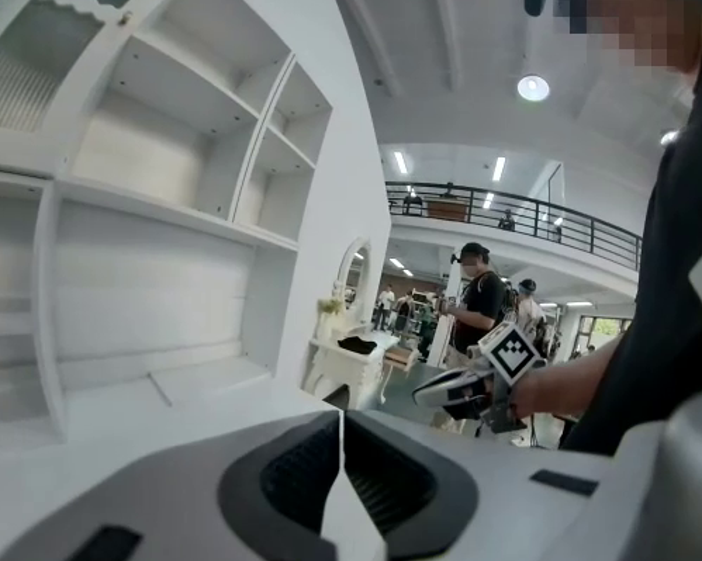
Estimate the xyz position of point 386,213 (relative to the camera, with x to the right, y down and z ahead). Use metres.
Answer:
(0.403, -0.778, 2.411)

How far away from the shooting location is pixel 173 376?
514mm

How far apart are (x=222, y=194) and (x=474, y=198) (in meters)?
5.015

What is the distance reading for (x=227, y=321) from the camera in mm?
775

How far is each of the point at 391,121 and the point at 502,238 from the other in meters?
3.622

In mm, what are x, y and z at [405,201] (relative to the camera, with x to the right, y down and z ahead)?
(1235, -1793, 4688)

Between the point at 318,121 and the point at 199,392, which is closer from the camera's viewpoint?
the point at 199,392

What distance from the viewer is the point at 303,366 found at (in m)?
1.360

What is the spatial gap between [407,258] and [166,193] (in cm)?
496.8

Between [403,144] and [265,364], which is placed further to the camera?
[403,144]

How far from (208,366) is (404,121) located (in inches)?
231.09

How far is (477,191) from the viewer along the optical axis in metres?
4.249

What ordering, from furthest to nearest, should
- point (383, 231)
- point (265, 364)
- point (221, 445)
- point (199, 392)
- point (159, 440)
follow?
point (383, 231)
point (265, 364)
point (199, 392)
point (159, 440)
point (221, 445)

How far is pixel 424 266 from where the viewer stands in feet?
16.211

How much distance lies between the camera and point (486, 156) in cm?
432.2

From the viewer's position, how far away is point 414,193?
4717 mm

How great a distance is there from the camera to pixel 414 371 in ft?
11.001

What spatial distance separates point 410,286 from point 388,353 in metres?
3.720

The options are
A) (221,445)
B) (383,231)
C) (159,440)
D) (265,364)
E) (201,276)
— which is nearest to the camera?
(221,445)

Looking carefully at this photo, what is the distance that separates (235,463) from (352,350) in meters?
1.343

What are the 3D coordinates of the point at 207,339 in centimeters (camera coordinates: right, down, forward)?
(-55.5, 21.7, 69.7)

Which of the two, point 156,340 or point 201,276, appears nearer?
point 156,340

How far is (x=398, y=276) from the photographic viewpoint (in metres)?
5.353
